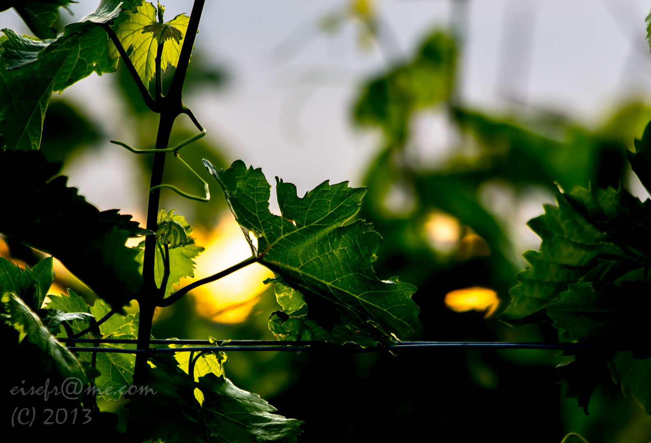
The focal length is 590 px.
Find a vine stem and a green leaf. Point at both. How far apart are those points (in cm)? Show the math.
Vine stem: pixel (206, 281), depth ≈ 35.1 cm
Green leaf: pixel (321, 252), depth ≈ 37.1 cm
Offset in the image plane ≈ 7.0 cm
Depth offset = 37.1 - 35.1 = 2.0 cm
Distance = sqrt(offset in the image plane^2 + depth offset^2) = sqrt(7.0^2 + 2.0^2) = 7.3 cm
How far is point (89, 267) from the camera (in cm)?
31.5
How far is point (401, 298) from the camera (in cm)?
36.2
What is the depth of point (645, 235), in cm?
40.1
